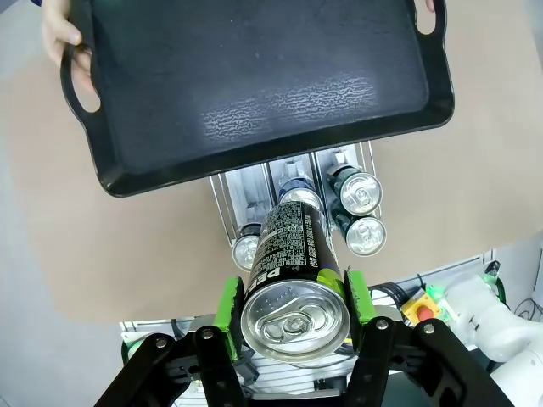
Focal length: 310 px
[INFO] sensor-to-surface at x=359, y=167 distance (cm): 48.2
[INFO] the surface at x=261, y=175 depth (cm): 49.1
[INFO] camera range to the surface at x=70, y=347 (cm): 126.2
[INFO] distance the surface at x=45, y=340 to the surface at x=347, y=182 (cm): 179.2
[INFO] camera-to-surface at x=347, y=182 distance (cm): 35.5
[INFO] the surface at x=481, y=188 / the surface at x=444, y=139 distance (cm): 12.9
